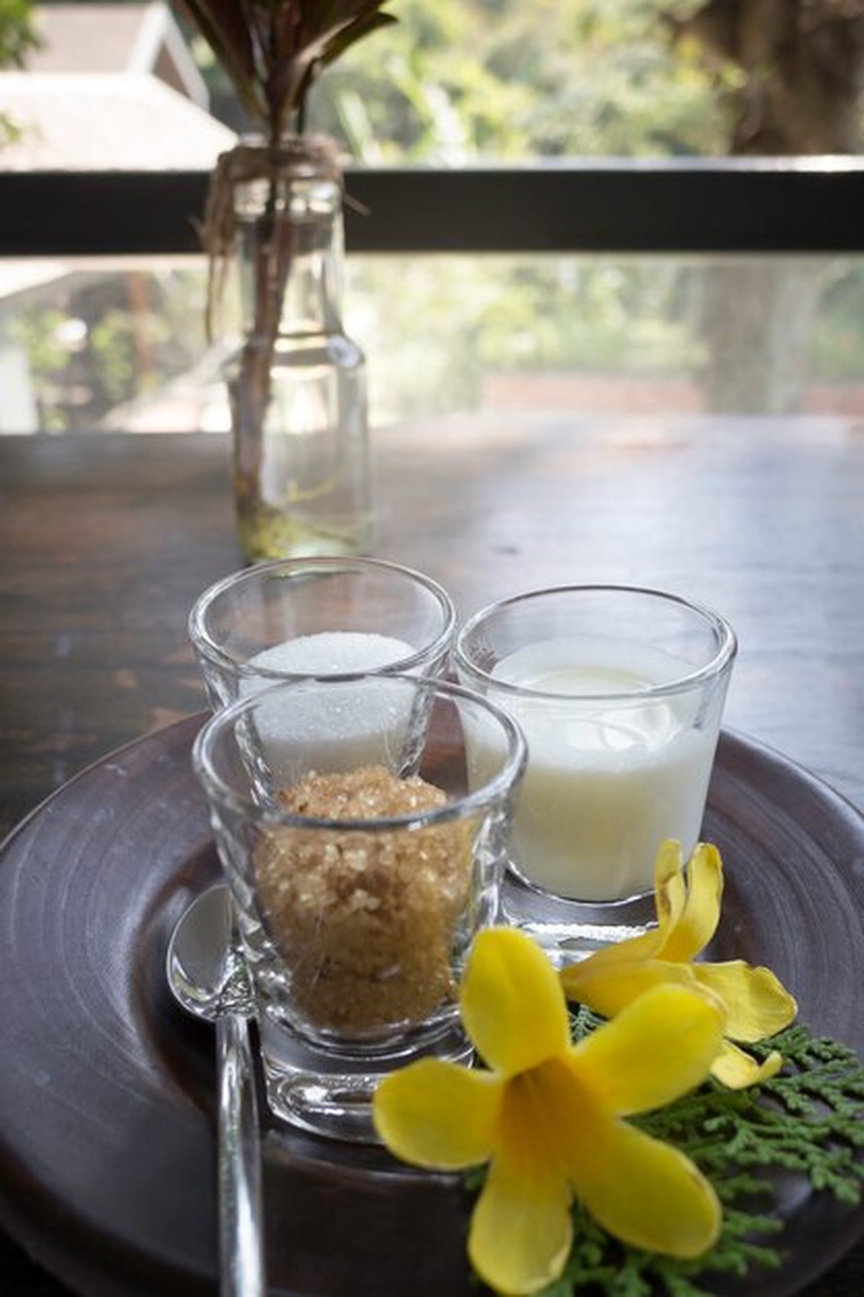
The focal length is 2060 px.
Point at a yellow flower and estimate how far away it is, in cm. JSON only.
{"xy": [558, 1115], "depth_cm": 28.0}
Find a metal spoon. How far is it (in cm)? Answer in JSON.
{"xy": [237, 1123], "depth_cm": 29.5}
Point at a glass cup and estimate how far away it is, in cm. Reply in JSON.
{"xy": [359, 875], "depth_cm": 29.2}
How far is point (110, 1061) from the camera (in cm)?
30.7
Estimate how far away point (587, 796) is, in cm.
33.7
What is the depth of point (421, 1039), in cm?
30.6
